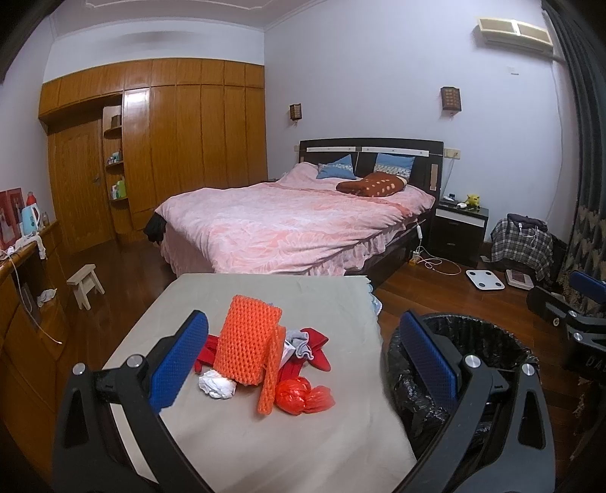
Estimate the distance from the camera to the scale located at x=485, y=280. (Unit: centimetres)
Answer:
140.2 centimetres
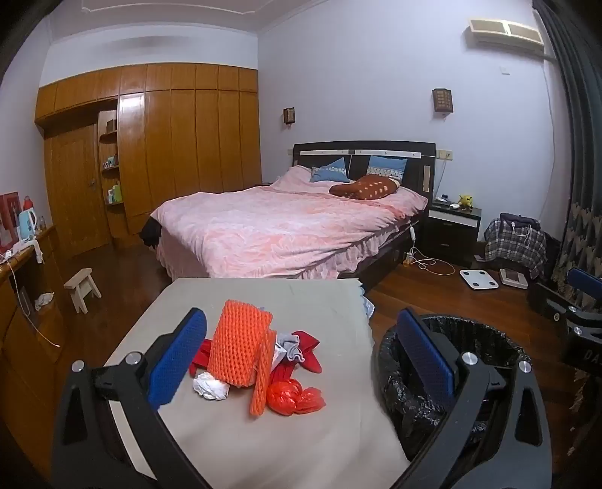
Estimate the distance from the camera to the spot at x=492, y=273. (Unit: centimetres)
Answer:
145.6 centimetres
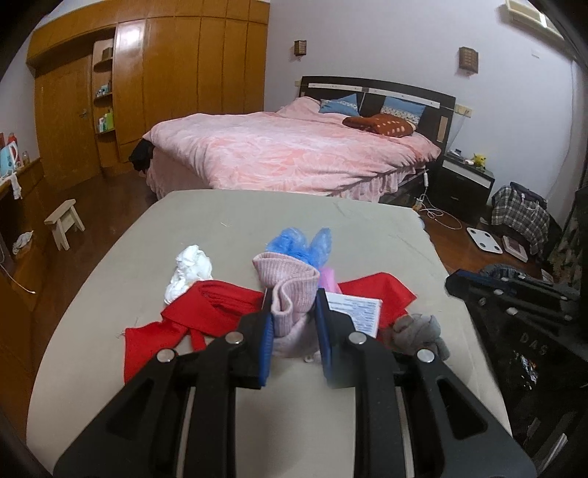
Estimate the distance from the camera to the spot at x=196, y=277. (Unit: centimetres)
Answer:
22.8 centimetres
